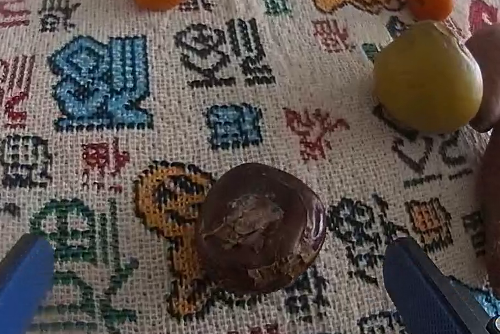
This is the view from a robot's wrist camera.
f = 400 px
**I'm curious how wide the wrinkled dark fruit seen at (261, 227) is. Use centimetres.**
4.0

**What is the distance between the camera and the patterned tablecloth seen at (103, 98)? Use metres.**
0.161

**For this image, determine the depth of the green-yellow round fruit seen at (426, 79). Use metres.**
0.143

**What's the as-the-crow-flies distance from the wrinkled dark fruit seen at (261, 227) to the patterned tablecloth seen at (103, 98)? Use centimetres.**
8.5

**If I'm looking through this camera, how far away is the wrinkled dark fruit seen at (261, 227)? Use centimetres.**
11.7

